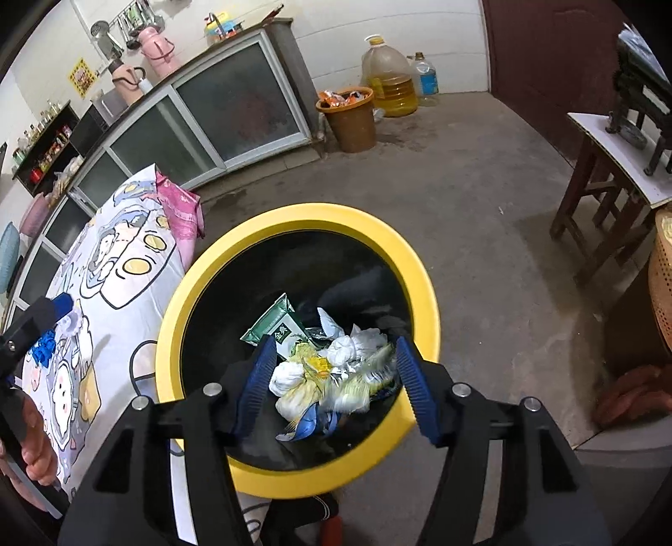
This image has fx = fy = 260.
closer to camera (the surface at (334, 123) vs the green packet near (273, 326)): the green packet near (273, 326)
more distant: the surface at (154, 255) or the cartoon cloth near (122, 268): the surface at (154, 255)
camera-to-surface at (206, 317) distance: 27 cm
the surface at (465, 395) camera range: 7 cm
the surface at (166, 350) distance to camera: 22 cm
